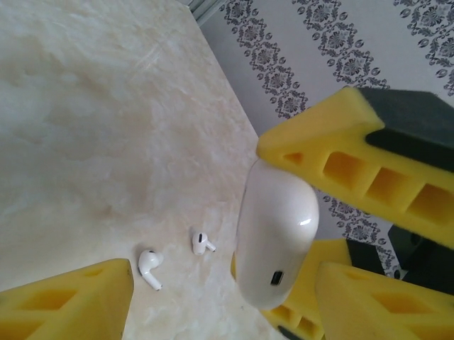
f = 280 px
**To reach the white charging case @ 278,219, does the white earbud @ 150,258 need to go left or right, judging by the image?**
right

**Suppose the white earbud doesn't move. Would the white charging case @ 278,219 have to travel farther from the camera or closer to the camera to reach it?**
farther

**Does the width of the white charging case @ 278,219 fall short of 1 centimetre? Yes or no?**
No

